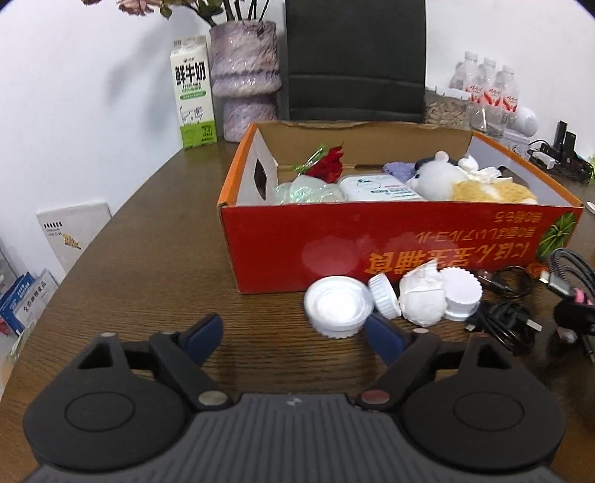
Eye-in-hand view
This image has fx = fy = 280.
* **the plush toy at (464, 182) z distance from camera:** 20.3 cm
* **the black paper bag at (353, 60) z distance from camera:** 40.3 cm
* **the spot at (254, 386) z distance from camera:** 14.0 cm
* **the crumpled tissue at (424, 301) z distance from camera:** 16.1 cm
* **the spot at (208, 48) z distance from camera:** 42.4 cm
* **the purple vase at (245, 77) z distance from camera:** 41.5 cm
